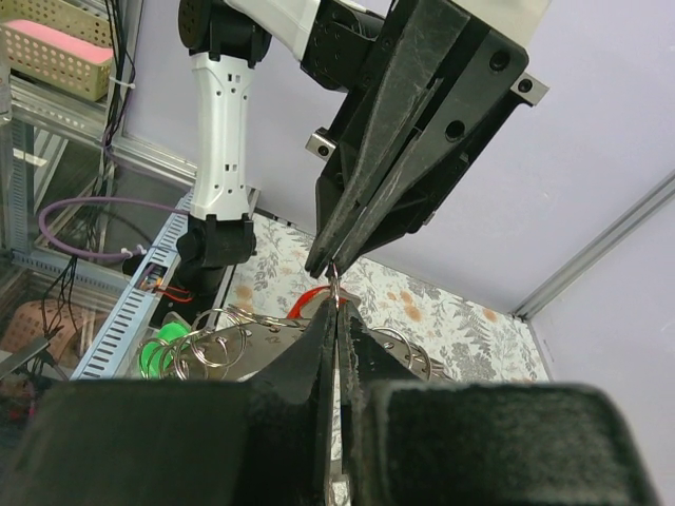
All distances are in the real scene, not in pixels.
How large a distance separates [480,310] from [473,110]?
0.84 m

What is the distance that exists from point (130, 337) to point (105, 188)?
398 mm

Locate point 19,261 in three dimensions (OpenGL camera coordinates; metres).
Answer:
(-0.827, -0.011, -1.049)

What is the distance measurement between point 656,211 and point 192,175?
3.041ft

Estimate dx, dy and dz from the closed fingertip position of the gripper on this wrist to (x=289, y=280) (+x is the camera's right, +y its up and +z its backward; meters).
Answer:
(-0.090, -0.022, -0.578)

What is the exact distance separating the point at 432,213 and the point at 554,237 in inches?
31.92

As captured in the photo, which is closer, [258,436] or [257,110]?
[258,436]

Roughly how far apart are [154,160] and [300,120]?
287mm

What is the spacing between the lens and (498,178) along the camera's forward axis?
82.5 cm

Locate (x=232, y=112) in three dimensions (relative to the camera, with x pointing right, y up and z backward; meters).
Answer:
(-0.129, 0.173, -0.488)

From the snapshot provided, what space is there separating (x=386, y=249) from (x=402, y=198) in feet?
2.50

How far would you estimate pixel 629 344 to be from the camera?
782 millimetres

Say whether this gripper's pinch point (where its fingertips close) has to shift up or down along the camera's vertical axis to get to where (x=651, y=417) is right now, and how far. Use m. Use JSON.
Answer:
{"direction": "down", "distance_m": 0.257}

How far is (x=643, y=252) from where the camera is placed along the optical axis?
2.685 ft

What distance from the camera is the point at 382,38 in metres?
0.19

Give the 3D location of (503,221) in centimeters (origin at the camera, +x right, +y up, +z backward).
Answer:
(35.1, 7.8, -88.9)

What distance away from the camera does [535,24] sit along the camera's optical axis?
16.9 centimetres

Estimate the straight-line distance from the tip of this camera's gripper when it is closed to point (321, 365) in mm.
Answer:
61

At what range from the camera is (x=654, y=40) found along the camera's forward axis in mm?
656

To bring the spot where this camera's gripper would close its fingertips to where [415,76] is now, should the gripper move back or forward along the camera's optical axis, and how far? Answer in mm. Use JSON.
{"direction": "forward", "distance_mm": 19}

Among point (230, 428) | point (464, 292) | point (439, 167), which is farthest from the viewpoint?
point (464, 292)

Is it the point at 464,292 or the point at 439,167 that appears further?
the point at 464,292

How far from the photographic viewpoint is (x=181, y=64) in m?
0.70

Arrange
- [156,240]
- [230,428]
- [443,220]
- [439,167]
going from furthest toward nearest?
1. [443,220]
2. [156,240]
3. [439,167]
4. [230,428]

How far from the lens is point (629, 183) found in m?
0.82

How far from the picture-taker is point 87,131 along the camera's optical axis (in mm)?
750

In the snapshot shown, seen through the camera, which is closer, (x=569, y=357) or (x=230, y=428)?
(x=230, y=428)
